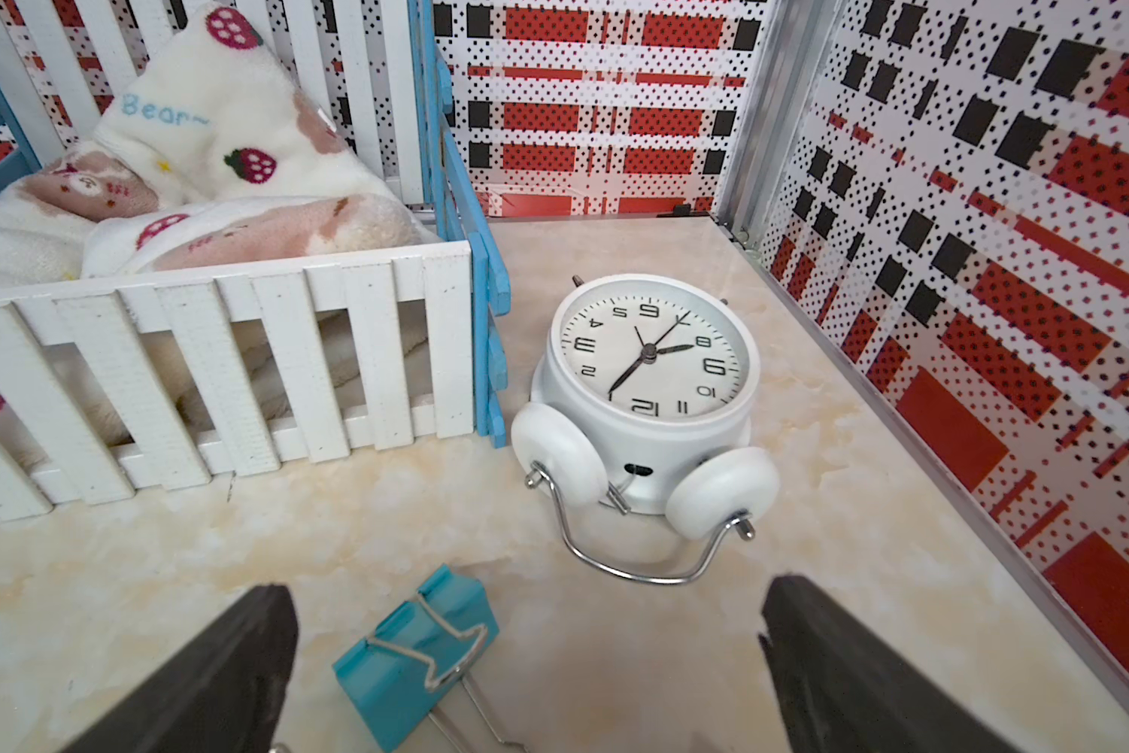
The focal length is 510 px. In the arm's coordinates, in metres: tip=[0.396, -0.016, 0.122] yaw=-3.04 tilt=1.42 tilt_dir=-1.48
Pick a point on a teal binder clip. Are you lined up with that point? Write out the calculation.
Teal binder clip: at (425, 645)
Going straight down, the gripper lands: below the image
Offset right in the image ≈ -0.032 m
Offset up in the image ≈ 0.034 m
Image right, in the arm's axes = (cos(yaw), sin(yaw)) = (cos(-3.04), sin(-3.04)) = (-0.995, -0.101)
Image up, in the arm's axes = (-sin(yaw), cos(yaw)) = (0.101, -0.995)
Move = offset right · image right + offset up · image up = -0.032 · (-0.995, -0.101) + 0.034 · (0.101, -0.995) = (0.035, -0.031) m
Goal = tip + move = (0.396, -0.016) + (0.035, -0.031) = (0.431, -0.047) m
Length of the move = √(0.035² + (-0.031)²) = 0.047 m
Lined up (within 0.02 m)? 0.047 ≥ 0.02, so no
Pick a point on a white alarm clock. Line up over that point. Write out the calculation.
White alarm clock: at (631, 432)
Going straight down, the gripper lands: below the image
Offset right in the image ≈ 0.047 m
Offset up in the image ≈ 0.105 m
Image right, in the arm's axes = (cos(yaw), sin(yaw)) = (cos(-3.04), sin(-3.04)) = (-0.995, -0.101)
Image up, in the arm's axes = (-sin(yaw), cos(yaw)) = (0.101, -0.995)
Move = offset right · image right + offset up · image up = 0.047 · (-0.995, -0.101) + 0.105 · (0.101, -0.995) = (-0.036, -0.109) m
Goal = tip + move = (0.396, -0.016) + (-0.036, -0.109) = (0.360, -0.125) m
Length of the move = √((-0.036)² + (-0.109)²) = 0.115 m
Lined up to begin with (within 0.02 m)? 0.115 ≥ 0.02, so no
